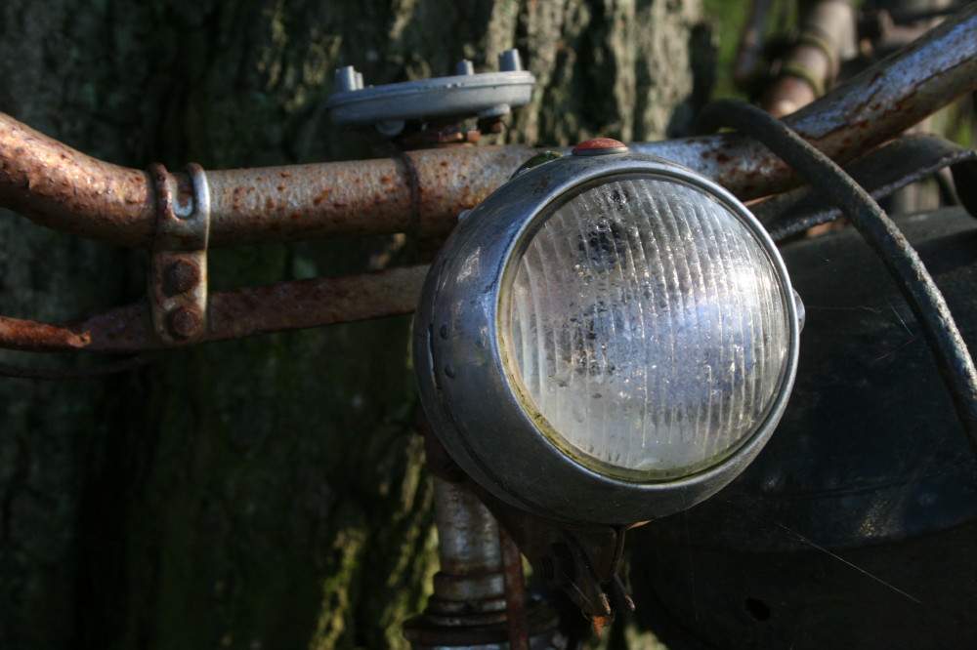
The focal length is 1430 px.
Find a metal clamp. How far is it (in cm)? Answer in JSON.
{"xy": [180, 255], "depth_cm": 42.7}
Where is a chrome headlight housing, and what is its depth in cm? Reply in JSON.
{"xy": [605, 340], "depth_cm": 34.6}
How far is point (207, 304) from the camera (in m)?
0.440
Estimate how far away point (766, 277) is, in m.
0.364
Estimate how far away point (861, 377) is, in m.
0.425
